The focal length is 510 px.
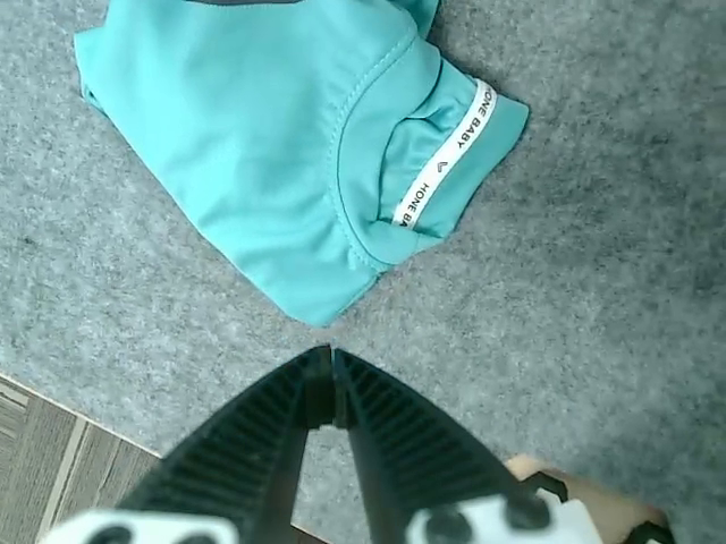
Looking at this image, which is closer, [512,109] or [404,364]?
[512,109]

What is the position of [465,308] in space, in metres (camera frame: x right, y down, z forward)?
(0.049, 0.017, 0.238)

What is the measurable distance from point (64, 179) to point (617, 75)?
10.35 inches

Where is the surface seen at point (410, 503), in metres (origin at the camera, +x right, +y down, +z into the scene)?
(0.008, 0.036, 0.080)

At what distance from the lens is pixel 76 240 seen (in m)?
0.263

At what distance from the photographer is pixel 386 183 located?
219 millimetres

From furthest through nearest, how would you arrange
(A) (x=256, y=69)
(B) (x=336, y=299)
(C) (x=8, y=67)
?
(C) (x=8, y=67) > (B) (x=336, y=299) > (A) (x=256, y=69)

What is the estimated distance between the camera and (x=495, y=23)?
21.8cm

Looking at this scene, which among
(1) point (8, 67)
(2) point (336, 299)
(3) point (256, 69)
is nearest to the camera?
(3) point (256, 69)

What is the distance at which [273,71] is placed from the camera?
0.199 m

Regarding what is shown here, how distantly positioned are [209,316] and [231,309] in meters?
0.013

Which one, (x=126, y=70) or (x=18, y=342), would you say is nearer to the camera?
(x=126, y=70)

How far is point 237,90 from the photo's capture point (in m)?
0.199

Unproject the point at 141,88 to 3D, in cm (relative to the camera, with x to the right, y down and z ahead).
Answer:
(-8.7, -7.3, 20.3)

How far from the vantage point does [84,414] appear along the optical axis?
10.94 inches

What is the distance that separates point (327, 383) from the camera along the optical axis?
0.120 meters

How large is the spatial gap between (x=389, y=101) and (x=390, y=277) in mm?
79

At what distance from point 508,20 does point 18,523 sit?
144.2 centimetres

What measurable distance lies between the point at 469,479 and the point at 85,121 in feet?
0.828

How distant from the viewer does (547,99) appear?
0.219 metres

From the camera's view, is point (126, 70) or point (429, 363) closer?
point (126, 70)

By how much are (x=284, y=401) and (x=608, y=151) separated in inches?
7.18

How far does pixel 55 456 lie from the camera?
111.8 centimetres
